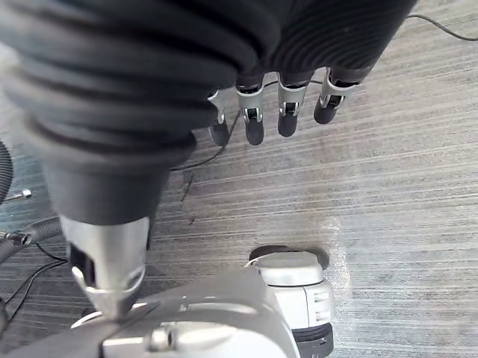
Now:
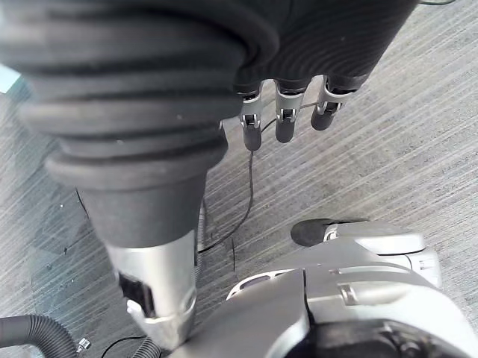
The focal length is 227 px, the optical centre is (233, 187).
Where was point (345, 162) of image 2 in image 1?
[314, 145]
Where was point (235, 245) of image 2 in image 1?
[193, 180]
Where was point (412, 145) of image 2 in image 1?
[375, 152]
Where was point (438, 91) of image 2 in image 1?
[420, 115]
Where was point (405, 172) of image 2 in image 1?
[356, 172]
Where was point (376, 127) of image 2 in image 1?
[353, 126]
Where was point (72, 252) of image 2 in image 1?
hidden
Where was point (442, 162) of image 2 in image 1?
[391, 175]
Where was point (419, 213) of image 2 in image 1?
[350, 209]
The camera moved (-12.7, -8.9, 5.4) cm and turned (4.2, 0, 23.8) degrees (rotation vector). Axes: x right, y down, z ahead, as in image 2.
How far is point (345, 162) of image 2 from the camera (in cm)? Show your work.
Match in image 1: (314, 145)
Lens distortion: small
Without the rotation = (314, 145) rotated by (-4.2, 0, -23.8) degrees = (293, 133)
Disparity in x = 293 − 345 = -52 px
Pixels from centre = 293 − 233 = 60 px
Depth = (focal length × move right − pixels from centre × move ahead) / disparity = (227 × (-12.7) − 60 × 5.4) / (-52) = (-2882.9 − 324) / (-52) = -3206.9 / (-52) = 61.7 cm
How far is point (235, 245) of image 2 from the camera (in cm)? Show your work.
Match in image 1: (193, 180)
Lens distortion: small
Without the rotation = (193, 180) rotated by (-4.2, 0, -23.8) degrees = (197, 213)
Disparity in x = 197 − 235 = -38 px
Pixels from centre = 197 − 233 = -36 px
Depth = (focal length × move right − pixels from centre × move ahead) / disparity = (227 × (-12.7) − (-36) × 5.4) / (-38) = (-2882.9 − (-194.4)) / (-38) = -2688.5 / (-38) = 70.8 cm
